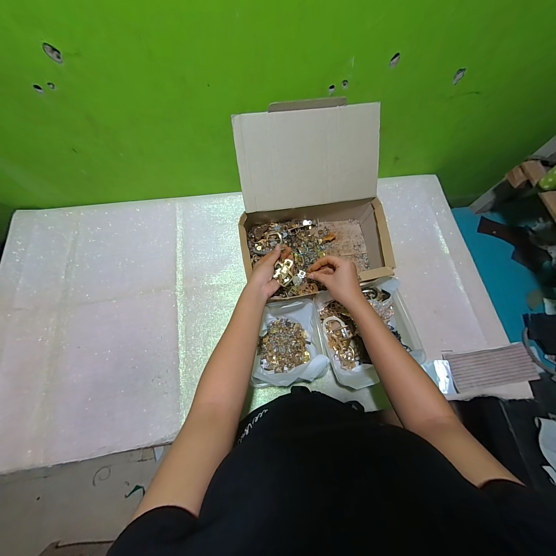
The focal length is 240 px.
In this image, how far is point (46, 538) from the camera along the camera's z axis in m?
0.966

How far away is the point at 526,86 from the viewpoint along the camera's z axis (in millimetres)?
541

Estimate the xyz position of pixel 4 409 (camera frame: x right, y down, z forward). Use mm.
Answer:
(-568, 273, 495)

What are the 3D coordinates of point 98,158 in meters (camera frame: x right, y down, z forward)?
(-0.412, -0.275, 0.548)

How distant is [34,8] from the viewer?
32.5cm

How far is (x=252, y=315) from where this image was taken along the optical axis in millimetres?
422

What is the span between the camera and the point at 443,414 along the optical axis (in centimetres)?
32.2

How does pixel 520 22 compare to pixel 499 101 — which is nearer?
pixel 520 22

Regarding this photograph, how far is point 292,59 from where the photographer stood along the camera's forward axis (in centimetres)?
41.9

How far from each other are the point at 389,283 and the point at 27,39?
75.1 centimetres

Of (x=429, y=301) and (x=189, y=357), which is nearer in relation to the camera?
(x=189, y=357)

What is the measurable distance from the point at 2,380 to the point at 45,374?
8.3 centimetres

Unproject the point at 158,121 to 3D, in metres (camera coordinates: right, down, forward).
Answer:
(-0.246, -0.322, 0.491)

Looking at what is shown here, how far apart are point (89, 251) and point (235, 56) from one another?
0.563 metres

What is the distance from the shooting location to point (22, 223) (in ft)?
2.072

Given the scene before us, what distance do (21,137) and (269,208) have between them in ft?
1.704

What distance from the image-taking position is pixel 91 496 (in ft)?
3.419

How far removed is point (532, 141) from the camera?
25.98 inches

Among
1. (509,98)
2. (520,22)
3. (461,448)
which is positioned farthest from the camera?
(509,98)

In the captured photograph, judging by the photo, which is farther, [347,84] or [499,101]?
[499,101]

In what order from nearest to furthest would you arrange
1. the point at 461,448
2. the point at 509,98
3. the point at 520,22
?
the point at 461,448 < the point at 520,22 < the point at 509,98

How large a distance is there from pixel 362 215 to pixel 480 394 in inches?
19.80

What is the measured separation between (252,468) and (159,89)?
604 millimetres
